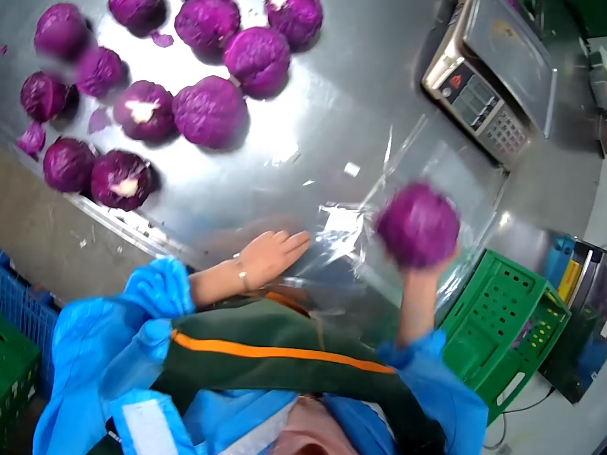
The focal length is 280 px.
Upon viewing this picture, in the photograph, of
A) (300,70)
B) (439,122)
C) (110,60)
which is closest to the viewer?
(110,60)

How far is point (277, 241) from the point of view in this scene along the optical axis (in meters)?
0.44

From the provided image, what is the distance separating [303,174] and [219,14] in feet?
1.03

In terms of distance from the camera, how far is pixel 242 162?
19.09 inches

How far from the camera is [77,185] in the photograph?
362 mm

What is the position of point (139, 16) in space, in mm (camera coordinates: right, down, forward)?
(-264, -356, 317)

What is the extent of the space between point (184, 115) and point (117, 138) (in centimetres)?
19.1

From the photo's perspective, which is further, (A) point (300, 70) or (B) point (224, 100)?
(A) point (300, 70)

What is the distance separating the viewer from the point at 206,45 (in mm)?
346

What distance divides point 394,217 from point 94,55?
51.4cm

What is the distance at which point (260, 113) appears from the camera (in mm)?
466

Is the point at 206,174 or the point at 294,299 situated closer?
the point at 206,174

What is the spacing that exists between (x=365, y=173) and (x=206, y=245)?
0.33 metres

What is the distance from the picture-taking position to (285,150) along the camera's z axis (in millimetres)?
491

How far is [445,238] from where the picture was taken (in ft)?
0.95

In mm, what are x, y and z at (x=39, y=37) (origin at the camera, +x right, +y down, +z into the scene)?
(-462, -336, 244)

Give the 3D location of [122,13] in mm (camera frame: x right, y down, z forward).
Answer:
(-288, -355, 294)

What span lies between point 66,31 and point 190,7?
24.2cm

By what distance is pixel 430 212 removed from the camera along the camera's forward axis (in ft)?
0.95

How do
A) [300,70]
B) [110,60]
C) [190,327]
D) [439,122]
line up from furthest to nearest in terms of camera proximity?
1. [439,122]
2. [300,70]
3. [110,60]
4. [190,327]

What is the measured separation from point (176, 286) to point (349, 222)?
0.34m

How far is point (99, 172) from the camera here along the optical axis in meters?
0.35

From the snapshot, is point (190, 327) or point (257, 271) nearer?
point (190, 327)
